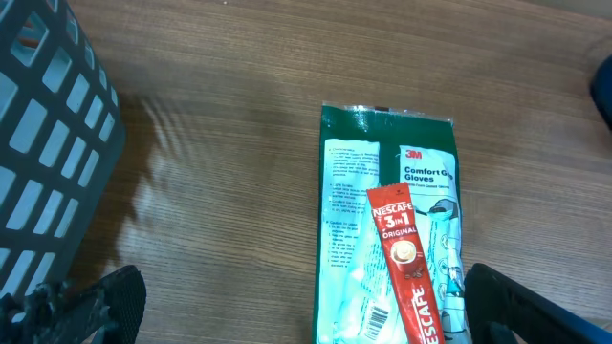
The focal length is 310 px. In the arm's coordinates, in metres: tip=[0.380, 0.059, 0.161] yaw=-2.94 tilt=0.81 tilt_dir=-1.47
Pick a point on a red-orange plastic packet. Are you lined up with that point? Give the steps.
Red-orange plastic packet: at (389, 197)
Going straight down, the gripper lands at: (284, 284)
Gap right in the image ≈ 0.077 m
Gap up in the image ≈ 0.064 m
Image right, in the arm's axes = (cos(yaw), sin(yaw)) = (cos(-2.94), sin(-2.94)) = (-0.980, -0.200)
Image up, in the arm's axes = (-sin(yaw), cos(yaw)) = (0.200, -0.980)
Move = gap right * image right + gap up * image up = 0.077 * (-0.980, -0.200) + 0.064 * (0.200, -0.980) = (-0.063, -0.078) m
Target = tip + move = (0.380, 0.059) + (-0.063, -0.078) = (0.317, -0.019) m
Length of the move = sqrt((-0.063)^2 + (-0.078)^2) = 0.100 m
Lined up (within 0.02 m)? 0.100 >= 0.02, so no
